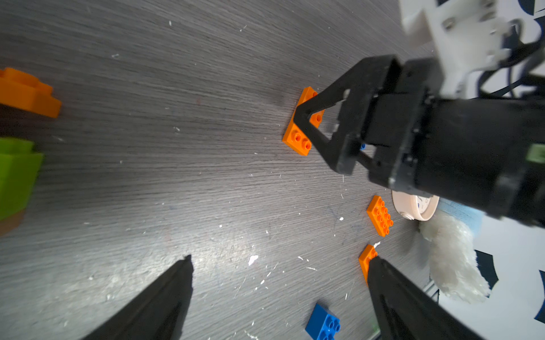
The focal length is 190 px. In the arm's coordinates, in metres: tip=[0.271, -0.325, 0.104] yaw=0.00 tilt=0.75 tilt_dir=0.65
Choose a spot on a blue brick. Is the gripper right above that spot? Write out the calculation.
Blue brick: at (324, 323)
Where the gripper would land: (216, 222)
Offset right in the picture ≈ 0.121 m
Offset up in the picture ≈ -0.135 m
Picture right, in the arm's axes = (cos(yaw), sin(yaw)) = (cos(0.00), sin(0.00)) = (1.000, 0.000)
Picture up, in the arm's axes = (-sin(yaw), cos(yaw)) = (0.000, 1.000)
Move = offset right × picture right + offset up × picture up = 0.121 × (1.000, 0.000) + (-0.135) × (0.000, 1.000) = (0.121, -0.135) m
Target = tip + move = (0.271, -0.325) + (0.121, -0.135) = (0.392, -0.460) m
Distance to move = √(0.121² + (-0.135)²) = 0.181 m
Lined up (within 0.02 m)? 0.181 ≥ 0.02, so no
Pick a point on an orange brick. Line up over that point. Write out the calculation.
Orange brick: at (377, 211)
Where the gripper would land: (216, 222)
Offset right in the picture ≈ 0.243 m
Offset up in the picture ≈ -0.028 m (measured parallel to the ground, though from here the point appears above the landing spot)
Picture right, in the arm's axes = (cos(yaw), sin(yaw)) = (cos(0.00), sin(0.00)) = (1.000, 0.000)
Picture up, in the arm's axes = (-sin(yaw), cos(yaw)) = (0.000, 1.000)
Move = offset right × picture right + offset up × picture up = 0.243 × (1.000, 0.000) + (-0.028) × (0.000, 1.000) = (0.243, -0.028) m
Target = tip + move = (0.271, -0.325) + (0.243, -0.028) = (0.514, -0.353) m
Distance to move = √(0.243² + (-0.028)²) = 0.245 m
Lined up to begin with (within 0.02 m)? 0.245 ≥ 0.02, so no
